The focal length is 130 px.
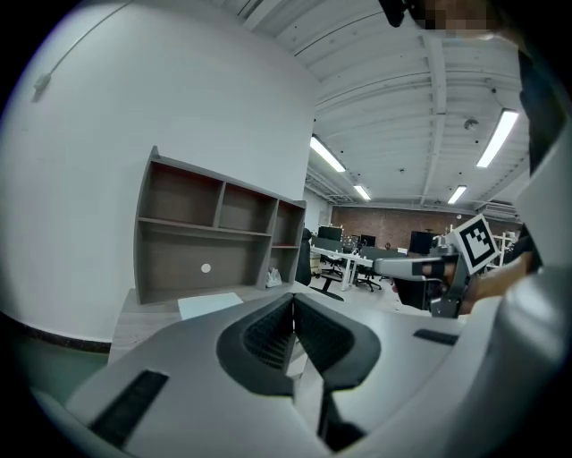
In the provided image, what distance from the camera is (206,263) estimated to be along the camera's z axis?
0.634 m

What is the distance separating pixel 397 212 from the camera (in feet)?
13.680

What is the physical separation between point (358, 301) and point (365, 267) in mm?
1094

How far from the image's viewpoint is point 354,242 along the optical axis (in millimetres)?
2775

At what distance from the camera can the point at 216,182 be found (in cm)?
55.0

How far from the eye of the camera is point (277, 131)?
838 millimetres

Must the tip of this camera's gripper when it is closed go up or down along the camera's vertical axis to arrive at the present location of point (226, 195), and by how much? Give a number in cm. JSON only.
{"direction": "up", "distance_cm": 23.2}

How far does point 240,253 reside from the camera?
0.773 meters

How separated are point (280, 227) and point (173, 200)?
26.03 inches

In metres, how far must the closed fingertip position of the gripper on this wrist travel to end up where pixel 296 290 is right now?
0.817

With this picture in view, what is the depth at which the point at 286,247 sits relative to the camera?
84.5cm

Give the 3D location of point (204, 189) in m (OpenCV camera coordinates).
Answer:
(-0.413, -0.196, 0.591)

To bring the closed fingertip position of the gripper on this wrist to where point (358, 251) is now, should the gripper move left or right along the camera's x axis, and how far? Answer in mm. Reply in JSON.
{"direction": "right", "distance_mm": 1478}

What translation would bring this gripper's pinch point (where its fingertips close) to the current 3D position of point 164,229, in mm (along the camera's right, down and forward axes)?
(-554, -51, 362)

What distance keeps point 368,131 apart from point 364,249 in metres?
2.130

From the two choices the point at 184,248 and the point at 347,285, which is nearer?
the point at 184,248

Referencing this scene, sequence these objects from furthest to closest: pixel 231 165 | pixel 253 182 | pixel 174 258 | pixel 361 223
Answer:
pixel 361 223, pixel 253 182, pixel 231 165, pixel 174 258

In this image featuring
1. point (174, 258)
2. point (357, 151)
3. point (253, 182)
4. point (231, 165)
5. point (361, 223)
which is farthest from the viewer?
point (361, 223)

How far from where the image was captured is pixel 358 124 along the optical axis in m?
1.689

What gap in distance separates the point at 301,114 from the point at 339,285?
3.155 meters

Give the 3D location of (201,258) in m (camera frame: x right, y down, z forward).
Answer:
(-0.444, 0.155, 0.617)

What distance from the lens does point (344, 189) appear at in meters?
4.452

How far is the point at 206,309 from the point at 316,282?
9.344ft

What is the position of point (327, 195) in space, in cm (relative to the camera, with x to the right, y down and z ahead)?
(148.2, -125.0, 484.3)

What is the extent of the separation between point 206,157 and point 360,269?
3601 millimetres

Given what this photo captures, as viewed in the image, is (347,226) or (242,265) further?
(347,226)

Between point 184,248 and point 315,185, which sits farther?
point 315,185
